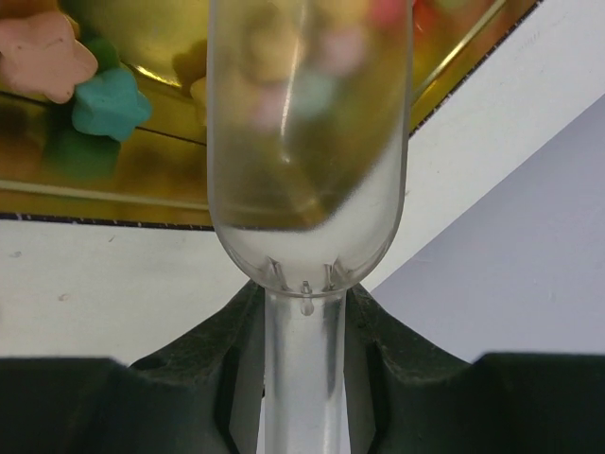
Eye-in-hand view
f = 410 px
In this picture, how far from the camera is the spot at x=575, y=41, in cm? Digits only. 30.0
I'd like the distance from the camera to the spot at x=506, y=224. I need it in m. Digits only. 0.505
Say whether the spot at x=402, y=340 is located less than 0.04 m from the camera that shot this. No
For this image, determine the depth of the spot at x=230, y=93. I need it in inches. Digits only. 4.4
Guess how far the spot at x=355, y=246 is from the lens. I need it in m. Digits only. 0.120
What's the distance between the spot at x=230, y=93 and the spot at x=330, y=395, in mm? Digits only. 94
